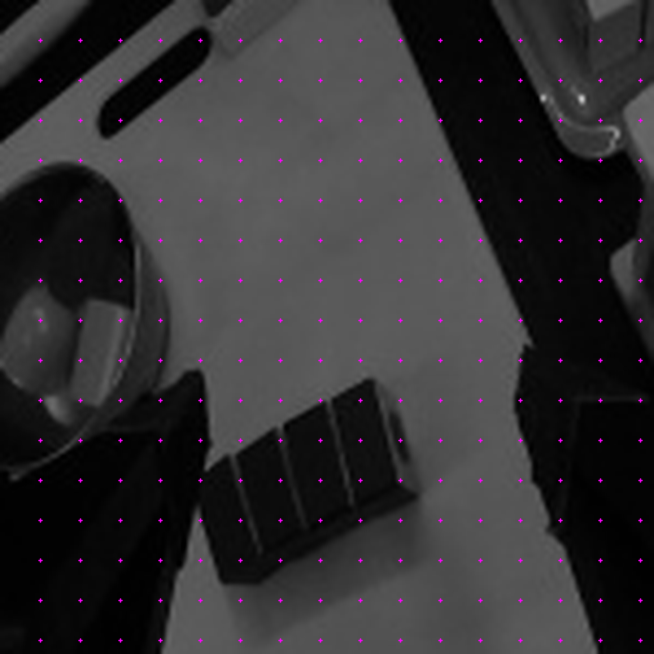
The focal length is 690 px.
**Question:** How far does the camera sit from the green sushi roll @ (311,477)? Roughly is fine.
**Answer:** ~289mm.

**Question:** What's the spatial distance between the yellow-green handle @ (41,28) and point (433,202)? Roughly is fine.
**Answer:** ~293mm.

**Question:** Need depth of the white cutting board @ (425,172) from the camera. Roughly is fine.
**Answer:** ~348mm.

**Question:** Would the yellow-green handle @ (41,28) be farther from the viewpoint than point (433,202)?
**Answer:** Yes.

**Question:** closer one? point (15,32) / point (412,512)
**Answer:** Point (412,512).

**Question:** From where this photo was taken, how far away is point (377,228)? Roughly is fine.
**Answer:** ~350mm.

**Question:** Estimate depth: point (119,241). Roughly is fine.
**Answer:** ~360mm.

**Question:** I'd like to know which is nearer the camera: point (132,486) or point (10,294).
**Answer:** Point (132,486).

